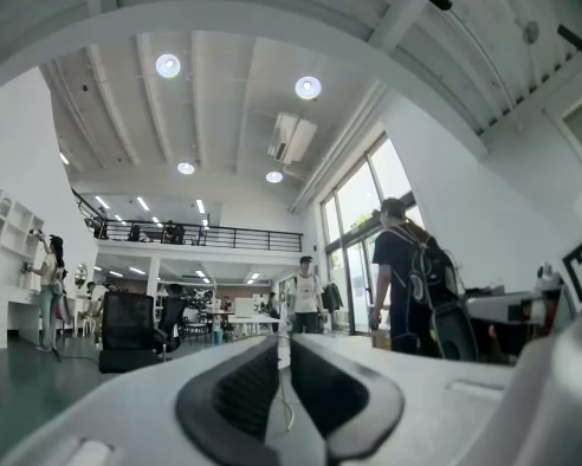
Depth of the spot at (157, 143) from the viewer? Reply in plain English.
Its depth is about 15.9 ft.
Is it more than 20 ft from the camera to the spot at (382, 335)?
No
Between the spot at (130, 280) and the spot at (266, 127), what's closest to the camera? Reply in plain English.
The spot at (266, 127), by the look of it.
